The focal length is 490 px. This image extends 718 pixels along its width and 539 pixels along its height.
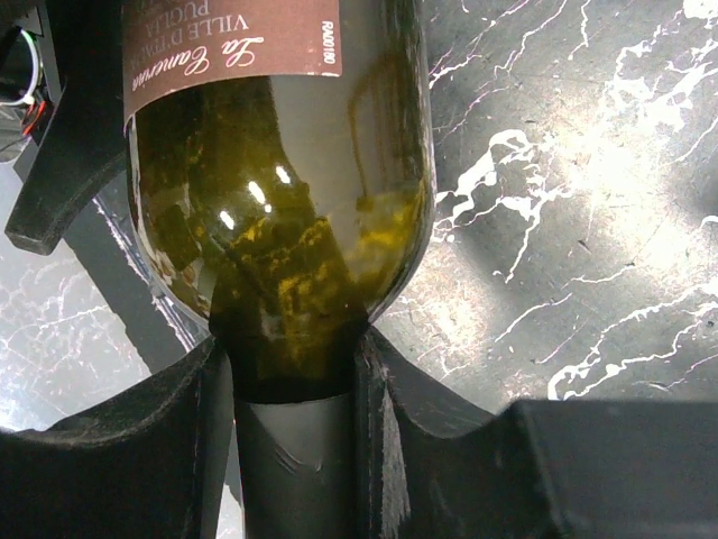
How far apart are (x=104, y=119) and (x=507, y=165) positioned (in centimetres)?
23.0

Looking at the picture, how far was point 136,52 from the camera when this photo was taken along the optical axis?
106mm

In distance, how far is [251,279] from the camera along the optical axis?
10.6cm

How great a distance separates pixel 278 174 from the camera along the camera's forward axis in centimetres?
9.8

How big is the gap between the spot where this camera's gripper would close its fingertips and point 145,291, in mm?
300

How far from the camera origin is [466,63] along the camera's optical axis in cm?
29.7

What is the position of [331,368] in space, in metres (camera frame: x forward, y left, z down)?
(0.118, 0.007, 0.024)

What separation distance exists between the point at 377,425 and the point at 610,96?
265 millimetres

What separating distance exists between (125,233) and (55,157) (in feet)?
0.949

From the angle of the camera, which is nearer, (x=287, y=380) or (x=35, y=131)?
(x=287, y=380)

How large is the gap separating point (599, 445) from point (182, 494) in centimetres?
6.8

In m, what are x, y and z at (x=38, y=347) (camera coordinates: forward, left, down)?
(0.459, 0.320, 0.078)

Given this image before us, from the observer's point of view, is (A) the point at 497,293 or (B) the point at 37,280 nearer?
(A) the point at 497,293

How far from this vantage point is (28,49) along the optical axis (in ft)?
1.220

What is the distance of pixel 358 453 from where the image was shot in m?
0.111

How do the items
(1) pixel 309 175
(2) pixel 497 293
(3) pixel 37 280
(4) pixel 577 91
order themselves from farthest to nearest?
1. (3) pixel 37 280
2. (2) pixel 497 293
3. (4) pixel 577 91
4. (1) pixel 309 175

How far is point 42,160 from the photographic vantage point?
0.432ft

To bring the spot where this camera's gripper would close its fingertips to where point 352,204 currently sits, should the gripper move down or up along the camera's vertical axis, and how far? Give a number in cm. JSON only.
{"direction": "up", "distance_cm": 3.3}

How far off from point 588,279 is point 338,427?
229 mm

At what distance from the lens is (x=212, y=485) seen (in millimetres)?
101

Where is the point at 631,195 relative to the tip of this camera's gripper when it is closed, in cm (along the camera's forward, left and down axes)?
(13.5, -17.1, -6.0)

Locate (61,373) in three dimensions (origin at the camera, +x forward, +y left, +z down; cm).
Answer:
(45.3, 29.3, 10.2)

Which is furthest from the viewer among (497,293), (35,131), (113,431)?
(35,131)

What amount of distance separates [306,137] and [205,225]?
2.9cm

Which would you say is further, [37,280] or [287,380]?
[37,280]

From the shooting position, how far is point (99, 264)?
0.412 m

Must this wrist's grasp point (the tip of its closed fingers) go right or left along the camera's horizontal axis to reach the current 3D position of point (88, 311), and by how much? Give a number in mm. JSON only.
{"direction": "left", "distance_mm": 229}
